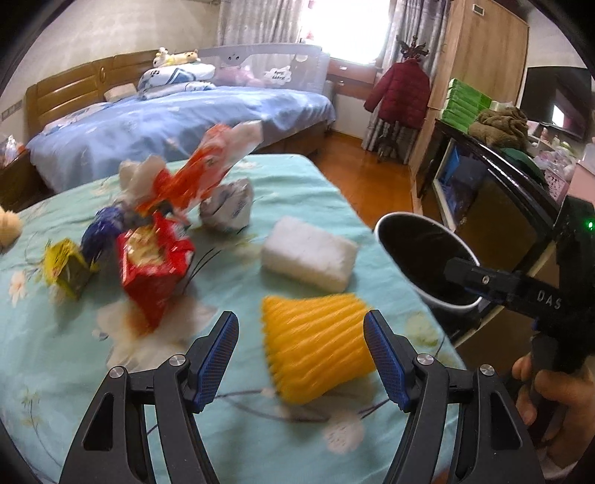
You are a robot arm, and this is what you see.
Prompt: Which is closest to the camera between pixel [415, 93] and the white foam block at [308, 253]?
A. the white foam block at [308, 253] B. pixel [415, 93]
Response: A. the white foam block at [308, 253]

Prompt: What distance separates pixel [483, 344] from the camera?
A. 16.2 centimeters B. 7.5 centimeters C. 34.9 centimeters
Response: C. 34.9 centimeters

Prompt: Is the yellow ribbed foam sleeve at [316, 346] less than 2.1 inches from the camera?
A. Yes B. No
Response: B. No

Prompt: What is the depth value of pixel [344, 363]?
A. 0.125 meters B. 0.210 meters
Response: A. 0.125 meters

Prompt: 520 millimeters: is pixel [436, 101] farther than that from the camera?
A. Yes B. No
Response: A. Yes

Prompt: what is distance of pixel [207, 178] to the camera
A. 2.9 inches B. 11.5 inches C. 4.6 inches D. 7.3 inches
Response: D. 7.3 inches

